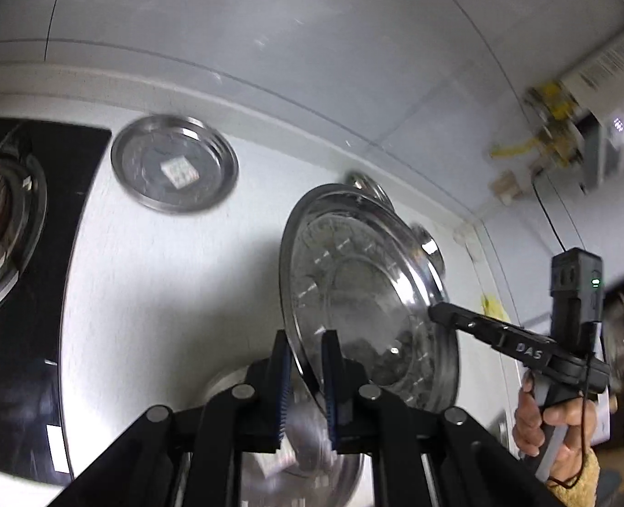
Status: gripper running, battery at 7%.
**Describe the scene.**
A black two-fingered gripper is at a large, shiny metal plate above a pale kitchen counter. A smaller metal plate with a white sticker lies near a black stove on the left, and more shiny metal dishes are nearby. On the right, a hand holds another black gripper device, in front of a grey tiled wall.

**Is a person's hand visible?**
Yes, on the right

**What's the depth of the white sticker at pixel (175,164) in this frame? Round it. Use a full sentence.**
The z-distance from the camera to the white sticker at pixel (175,164) is 32cm.

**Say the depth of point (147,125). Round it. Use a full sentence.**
From the viewpoint of this photo, point (147,125) is 30cm away.

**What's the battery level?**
7%

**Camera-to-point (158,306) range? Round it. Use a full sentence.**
The camera is separated from point (158,306) by 23cm.

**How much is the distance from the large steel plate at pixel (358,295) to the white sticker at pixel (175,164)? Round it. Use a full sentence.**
The distance separating the large steel plate at pixel (358,295) and the white sticker at pixel (175,164) is roughly 29cm.

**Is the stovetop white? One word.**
No

